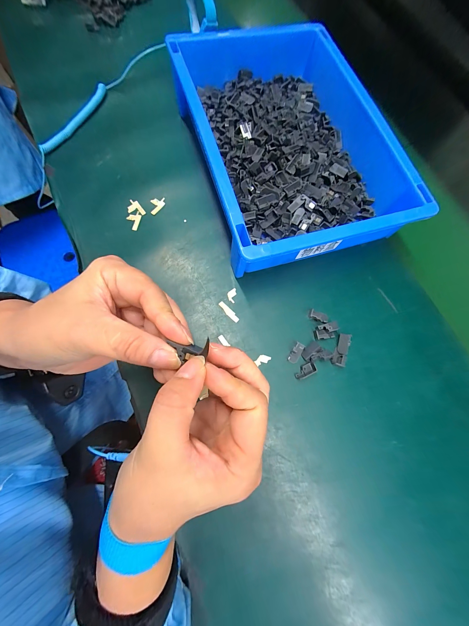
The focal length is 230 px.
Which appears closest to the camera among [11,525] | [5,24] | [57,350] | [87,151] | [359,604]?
[57,350]

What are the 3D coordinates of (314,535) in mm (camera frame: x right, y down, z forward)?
(71, 198, 206)

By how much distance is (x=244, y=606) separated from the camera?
7.77 inches

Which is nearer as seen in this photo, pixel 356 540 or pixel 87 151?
pixel 356 540

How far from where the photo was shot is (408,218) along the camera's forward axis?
22.6 cm

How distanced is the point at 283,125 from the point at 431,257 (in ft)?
1.728

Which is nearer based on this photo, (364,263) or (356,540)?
(356,540)

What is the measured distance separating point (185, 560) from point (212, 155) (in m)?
0.376

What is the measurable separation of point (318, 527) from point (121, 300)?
0.256m

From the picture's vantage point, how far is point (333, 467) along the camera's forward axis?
0.722 feet

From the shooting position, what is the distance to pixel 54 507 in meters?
0.176

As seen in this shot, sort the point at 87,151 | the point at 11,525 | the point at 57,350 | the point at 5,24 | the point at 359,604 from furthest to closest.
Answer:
1. the point at 5,24
2. the point at 87,151
3. the point at 359,604
4. the point at 11,525
5. the point at 57,350

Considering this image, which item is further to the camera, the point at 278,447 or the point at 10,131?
the point at 10,131

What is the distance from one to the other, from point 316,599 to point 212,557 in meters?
0.095

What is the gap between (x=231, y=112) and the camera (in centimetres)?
29.6

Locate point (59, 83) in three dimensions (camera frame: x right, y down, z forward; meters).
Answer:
(-0.267, -0.350, 0.355)

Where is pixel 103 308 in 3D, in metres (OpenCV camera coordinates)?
(-0.076, -0.003, 0.136)

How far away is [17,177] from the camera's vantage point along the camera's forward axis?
441 mm

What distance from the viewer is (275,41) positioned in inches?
11.46

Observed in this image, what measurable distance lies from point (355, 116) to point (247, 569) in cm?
51.3

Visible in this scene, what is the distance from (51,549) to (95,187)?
0.361 metres

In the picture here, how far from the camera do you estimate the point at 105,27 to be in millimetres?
395

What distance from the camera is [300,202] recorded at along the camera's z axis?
26.7 centimetres
